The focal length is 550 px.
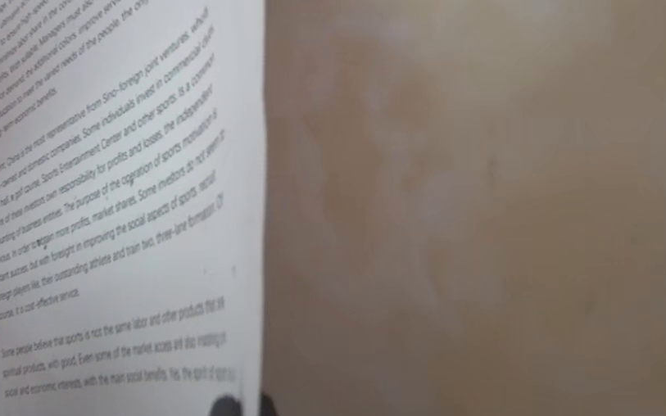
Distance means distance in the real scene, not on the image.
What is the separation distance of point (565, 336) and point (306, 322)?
5.0cm

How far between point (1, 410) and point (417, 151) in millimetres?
185

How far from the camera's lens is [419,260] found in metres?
0.111

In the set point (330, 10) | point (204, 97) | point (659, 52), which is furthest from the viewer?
point (204, 97)

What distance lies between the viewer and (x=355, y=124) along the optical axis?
115 mm

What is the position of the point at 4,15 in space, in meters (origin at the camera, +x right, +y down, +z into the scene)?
(-0.134, -0.073, 0.197)

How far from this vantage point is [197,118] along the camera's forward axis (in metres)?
0.142

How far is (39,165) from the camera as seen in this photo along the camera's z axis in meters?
0.185

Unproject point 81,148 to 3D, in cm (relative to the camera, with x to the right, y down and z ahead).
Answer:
(-8.4, -1.8, 17.1)

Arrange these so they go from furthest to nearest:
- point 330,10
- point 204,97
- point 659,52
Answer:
point 204,97
point 330,10
point 659,52

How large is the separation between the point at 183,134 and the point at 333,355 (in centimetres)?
6.5

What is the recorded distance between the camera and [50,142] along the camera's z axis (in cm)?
18.2

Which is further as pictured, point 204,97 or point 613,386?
point 204,97

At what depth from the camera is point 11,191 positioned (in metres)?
0.195

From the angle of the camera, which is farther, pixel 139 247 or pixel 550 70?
pixel 139 247

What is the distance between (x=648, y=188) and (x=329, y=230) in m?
0.056

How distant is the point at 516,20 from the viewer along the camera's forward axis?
98 millimetres

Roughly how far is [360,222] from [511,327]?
0.032m

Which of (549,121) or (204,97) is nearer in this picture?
(549,121)

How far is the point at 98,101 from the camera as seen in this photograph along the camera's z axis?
16.5 centimetres

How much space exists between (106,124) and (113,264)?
0.041 metres

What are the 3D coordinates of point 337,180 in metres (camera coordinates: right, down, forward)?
(0.000, -0.006, 0.119)

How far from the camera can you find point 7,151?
7.76 inches
